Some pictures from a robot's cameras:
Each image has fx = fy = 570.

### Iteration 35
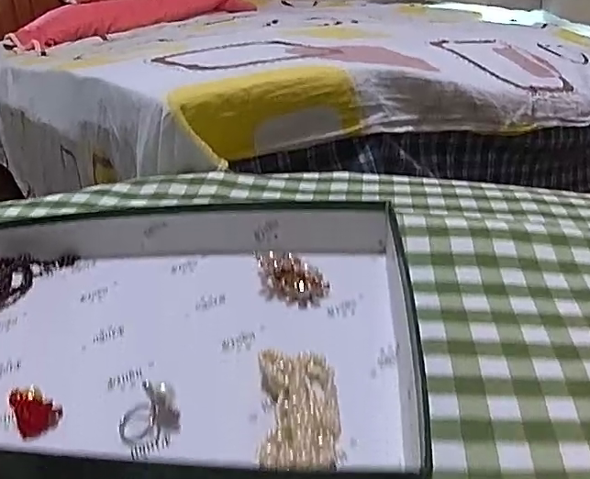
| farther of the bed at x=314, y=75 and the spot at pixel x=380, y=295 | bed at x=314, y=75 |
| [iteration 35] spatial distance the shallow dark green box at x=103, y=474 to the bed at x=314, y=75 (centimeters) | 52.6 |

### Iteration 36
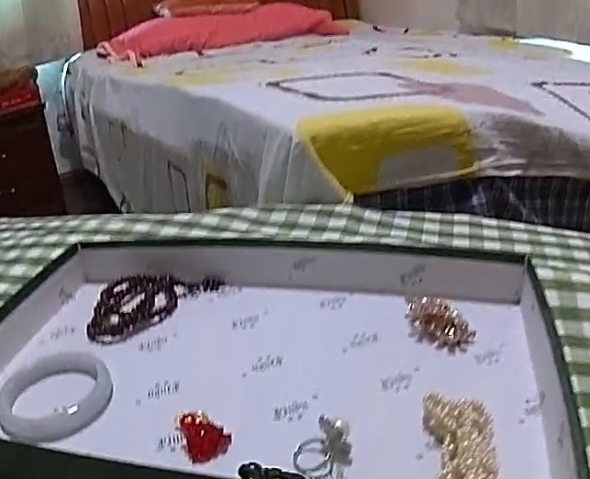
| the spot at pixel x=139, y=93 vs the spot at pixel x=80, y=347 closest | spot at pixel x=80, y=347 |
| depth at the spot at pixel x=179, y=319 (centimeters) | 35.8 |
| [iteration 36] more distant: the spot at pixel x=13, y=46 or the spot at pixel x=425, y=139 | spot at pixel x=13, y=46 |
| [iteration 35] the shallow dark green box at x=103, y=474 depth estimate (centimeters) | 16.8 |
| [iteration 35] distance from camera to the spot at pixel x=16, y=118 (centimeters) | 125.4 |
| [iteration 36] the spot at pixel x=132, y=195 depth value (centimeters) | 134.1 |
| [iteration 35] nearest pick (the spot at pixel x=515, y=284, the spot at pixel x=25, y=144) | spot at pixel x=515, y=284 |
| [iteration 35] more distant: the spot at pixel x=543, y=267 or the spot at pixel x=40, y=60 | spot at pixel x=40, y=60 |
